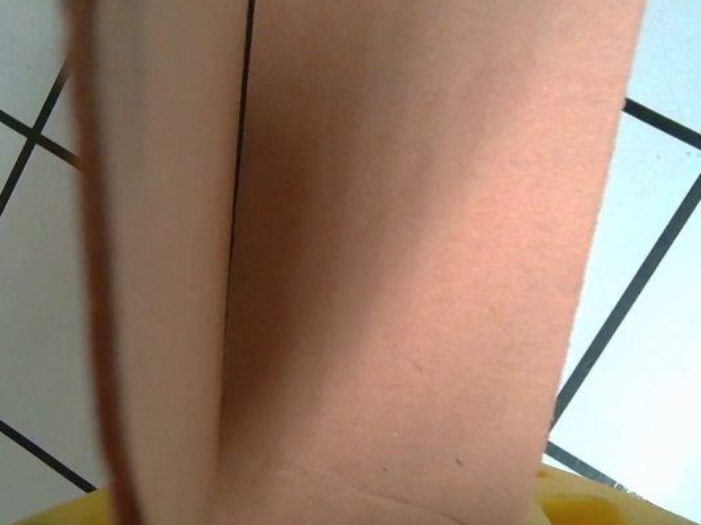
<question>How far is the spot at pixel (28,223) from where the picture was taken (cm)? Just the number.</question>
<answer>18.6</answer>
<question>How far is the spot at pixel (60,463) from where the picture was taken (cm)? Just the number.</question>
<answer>18.3</answer>
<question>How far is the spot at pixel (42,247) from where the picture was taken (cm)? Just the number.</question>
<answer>18.5</answer>
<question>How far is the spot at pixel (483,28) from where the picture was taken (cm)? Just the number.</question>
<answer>5.5</answer>
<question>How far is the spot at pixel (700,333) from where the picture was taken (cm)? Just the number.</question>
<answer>15.2</answer>
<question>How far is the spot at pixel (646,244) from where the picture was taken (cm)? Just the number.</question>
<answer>15.5</answer>
